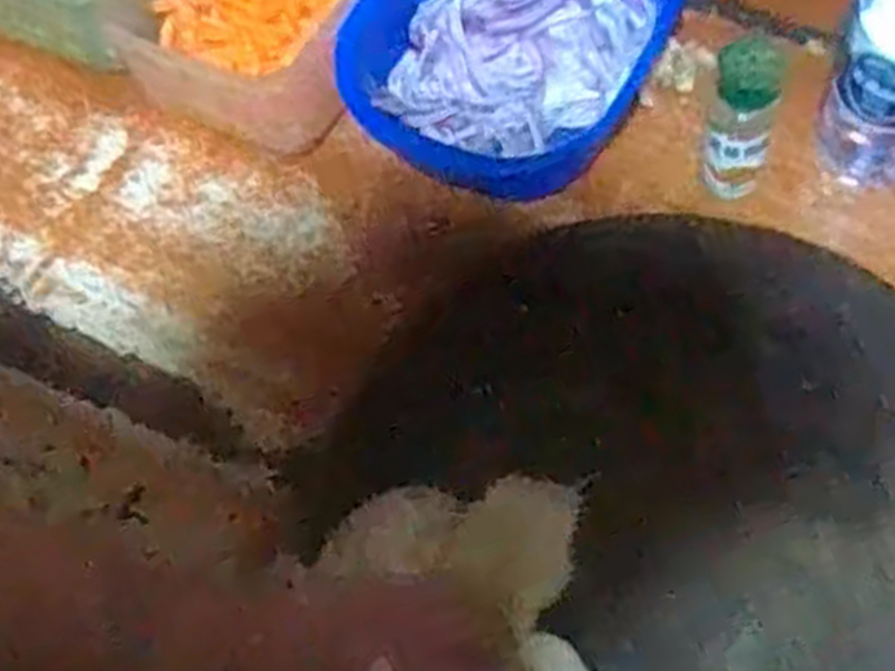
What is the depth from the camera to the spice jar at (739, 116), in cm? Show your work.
Edge pixels: (758, 33), (727, 200)
True size across the view ≈ 9.7 cm
Apparent size = √((758 − 727)² + (200 − 33)²) = 170 px
Focal length ≈ 1110 px
Distance = focal length × true size / apparent size = 1110 × 9.7 / 170 = 63.3 cm
